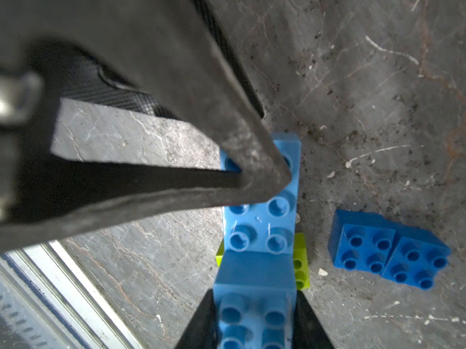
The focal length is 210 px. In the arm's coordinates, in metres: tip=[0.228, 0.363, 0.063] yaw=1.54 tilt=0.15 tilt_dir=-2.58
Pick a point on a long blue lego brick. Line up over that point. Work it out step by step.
Long blue lego brick: pixel (255, 290)
Spot straight below the gripper: (259, 299)
Offset right in the picture ~ -0.001 m
Offset up in the picture ~ 0.018 m
Picture right, in the arm's axes = (cos(yaw), sin(yaw)) = (cos(1.54), sin(1.54)) = (0.031, 1.000)
Picture up, in the arm's axes = (-sin(yaw), cos(yaw)) = (-1.000, 0.031)
Move = offset right * picture right + offset up * picture up = -0.001 * (0.031, 1.000) + 0.018 * (-1.000, 0.031) = (-0.018, 0.000) m
New position = tip + move = (0.228, 0.363) + (-0.018, 0.000) = (0.210, 0.363) m
Distance to move = sqrt((-0.018)**2 + 0.000**2) = 0.018 m
Lined up to begin with (within 0.02 m)? 0.018 < 0.02, so yes
